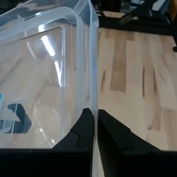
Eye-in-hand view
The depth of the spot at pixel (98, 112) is 10.2 cm.
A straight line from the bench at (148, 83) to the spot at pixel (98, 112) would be 41.0 cm long.
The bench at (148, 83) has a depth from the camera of 47.6 cm.
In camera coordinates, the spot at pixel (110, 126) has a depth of 7.9 cm.
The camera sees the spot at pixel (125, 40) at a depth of 63.9 cm.
